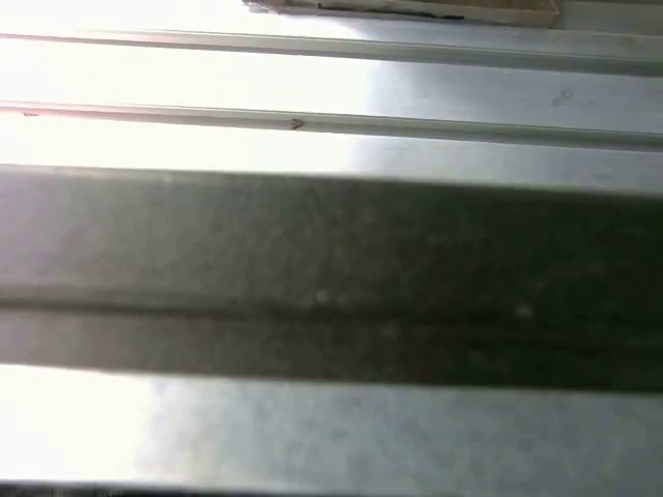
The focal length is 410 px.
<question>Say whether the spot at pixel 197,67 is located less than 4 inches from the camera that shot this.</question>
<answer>No</answer>
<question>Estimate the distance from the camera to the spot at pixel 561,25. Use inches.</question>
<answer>About 8.2 inches</answer>
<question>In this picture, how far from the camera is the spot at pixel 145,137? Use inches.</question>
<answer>About 7.9 inches</answer>
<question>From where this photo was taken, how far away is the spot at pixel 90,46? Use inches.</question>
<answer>About 8.1 inches</answer>
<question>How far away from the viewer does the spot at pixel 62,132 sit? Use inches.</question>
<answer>About 7.9 inches</answer>
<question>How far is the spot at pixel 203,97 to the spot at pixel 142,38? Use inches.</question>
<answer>About 1.8 inches</answer>
